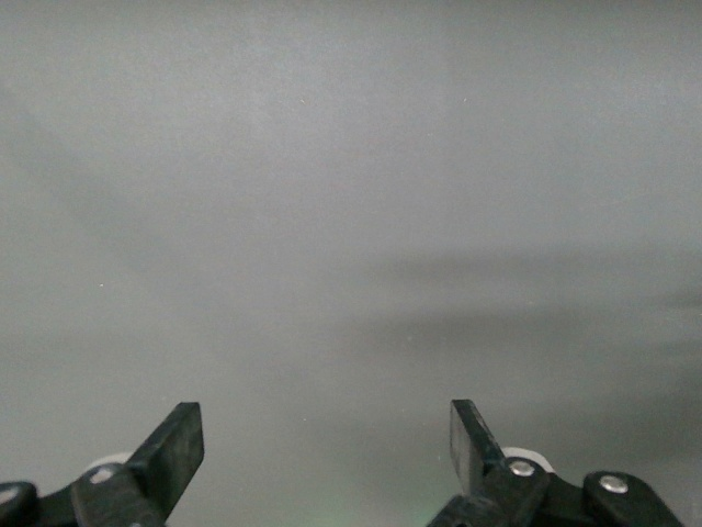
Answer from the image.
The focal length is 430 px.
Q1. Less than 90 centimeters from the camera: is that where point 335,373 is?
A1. yes

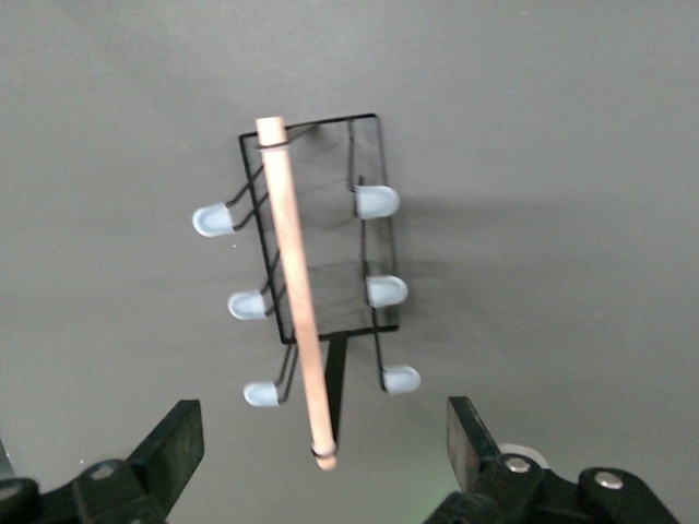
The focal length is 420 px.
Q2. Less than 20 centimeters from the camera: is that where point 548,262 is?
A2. no

